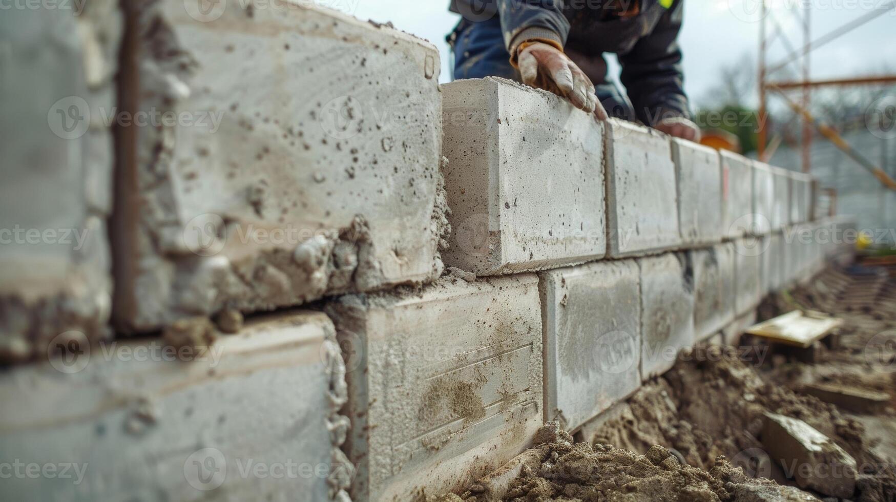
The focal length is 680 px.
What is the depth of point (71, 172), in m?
0.444
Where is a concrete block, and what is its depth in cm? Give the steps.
Position in the image: (521, 179)
Edges: (488, 79), (549, 267)
Apparent size = sqrt((549 - 488)**2 + (267 - 79)**2) = 198 px
Real size ~ 22.5 cm
Distance from the camera = focal length * real size / apparent size = 680 * 22.5 / 198 = 77.3 cm
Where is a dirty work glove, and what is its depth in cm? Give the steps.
Position in the image: (557, 75)
Edges: (520, 47), (606, 112)
Apparent size = sqrt((606 - 520)**2 + (112 - 47)**2) = 108 px
Real size ~ 14.3 cm
Distance from the camera = focal length * real size / apparent size = 680 * 14.3 / 108 = 90.0 cm
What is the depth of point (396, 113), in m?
0.629
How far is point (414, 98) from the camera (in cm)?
64.7
